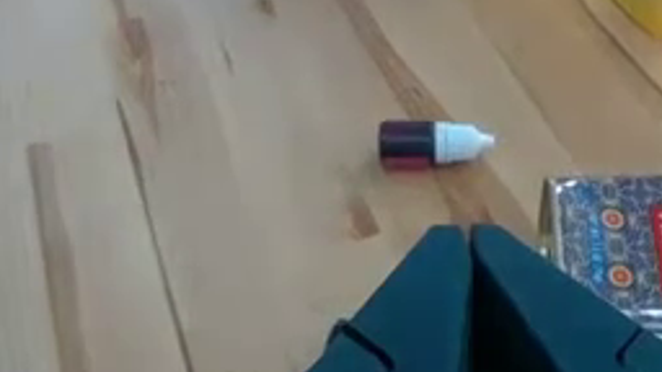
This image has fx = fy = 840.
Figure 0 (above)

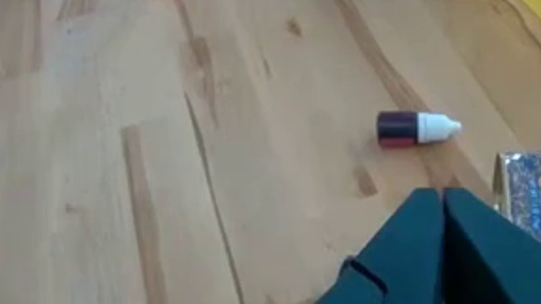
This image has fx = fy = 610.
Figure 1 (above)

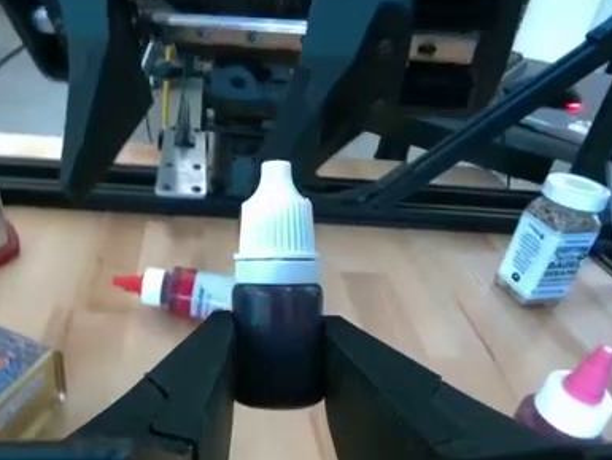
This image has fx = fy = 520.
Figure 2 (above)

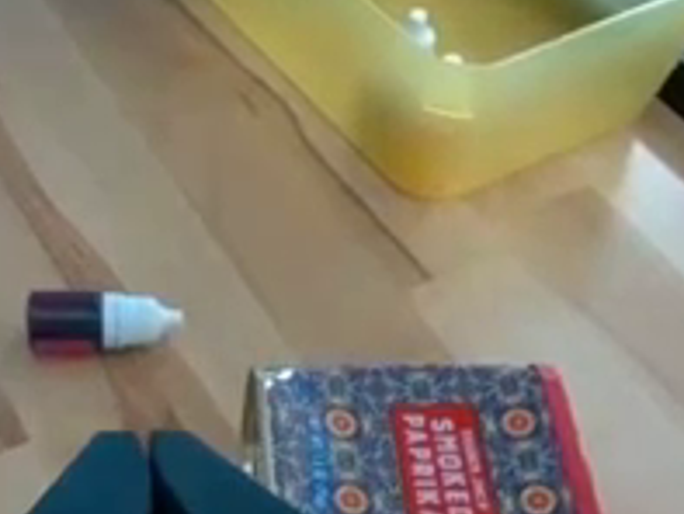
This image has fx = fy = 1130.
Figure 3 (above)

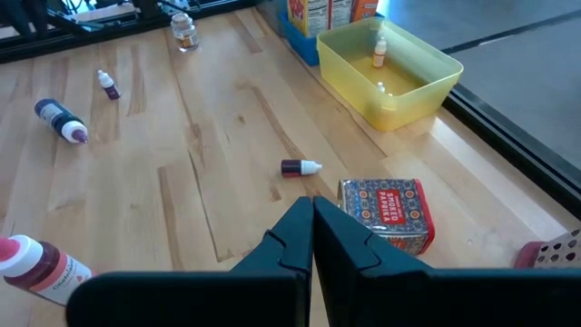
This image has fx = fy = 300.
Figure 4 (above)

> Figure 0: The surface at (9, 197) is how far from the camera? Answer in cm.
approx. 37.9 cm
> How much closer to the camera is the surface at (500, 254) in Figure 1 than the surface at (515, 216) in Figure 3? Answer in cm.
34.2 cm
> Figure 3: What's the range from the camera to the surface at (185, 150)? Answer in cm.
approx. 42.2 cm
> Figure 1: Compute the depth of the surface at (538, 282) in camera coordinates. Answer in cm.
approx. 6.8 cm
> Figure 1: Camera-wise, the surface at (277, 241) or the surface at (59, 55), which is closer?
the surface at (277, 241)
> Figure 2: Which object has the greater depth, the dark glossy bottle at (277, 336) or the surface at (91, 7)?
the surface at (91, 7)
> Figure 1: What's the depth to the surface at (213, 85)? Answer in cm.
approx. 41.7 cm
